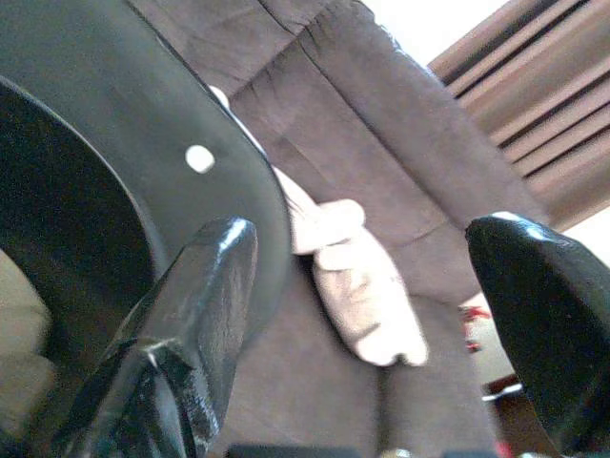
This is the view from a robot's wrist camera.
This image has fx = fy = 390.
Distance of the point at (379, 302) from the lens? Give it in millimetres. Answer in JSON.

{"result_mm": 795}

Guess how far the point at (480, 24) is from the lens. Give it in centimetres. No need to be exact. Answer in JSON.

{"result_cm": 115}

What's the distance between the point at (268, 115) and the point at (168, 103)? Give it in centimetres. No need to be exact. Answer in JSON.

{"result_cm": 65}

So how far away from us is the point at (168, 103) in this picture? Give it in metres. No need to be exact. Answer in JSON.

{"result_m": 0.35}

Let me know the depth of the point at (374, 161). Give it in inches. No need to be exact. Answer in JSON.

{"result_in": 41}

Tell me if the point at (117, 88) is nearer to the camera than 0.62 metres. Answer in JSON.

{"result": true}

